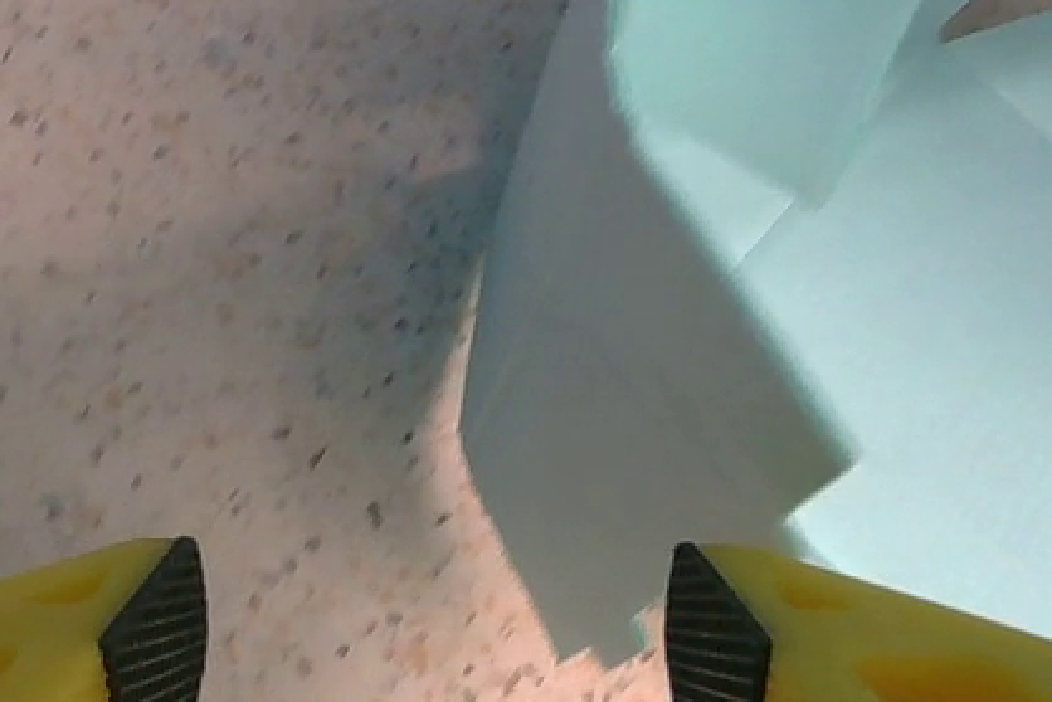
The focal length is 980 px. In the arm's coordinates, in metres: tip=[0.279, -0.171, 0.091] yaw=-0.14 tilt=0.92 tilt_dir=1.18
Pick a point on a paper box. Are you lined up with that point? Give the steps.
Paper box: at (856, 290)
Where the gripper would land if it went straight down: (284, 617)
Offset right in the image ≈ 0.124 m
Offset up in the image ≈ 0.071 m
Image right, in the arm's axes = (cos(yaw), sin(yaw)) = (cos(-0.14), sin(-0.14)) = (0.990, -0.140)
Image up, in the arm's axes = (-sin(yaw), cos(yaw)) = (0.140, 0.990)
Move = offset right · image right + offset up · image up = 0.124 · (0.990, -0.140) + 0.071 · (0.140, 0.990) = (0.133, 0.053) m
Target = tip + move = (0.279, -0.171) + (0.133, 0.053) = (0.412, -0.118) m
Distance to move = √(0.133² + 0.053²) = 0.143 m
Lined up (within 0.02 m)? 0.143 ≥ 0.02, so no
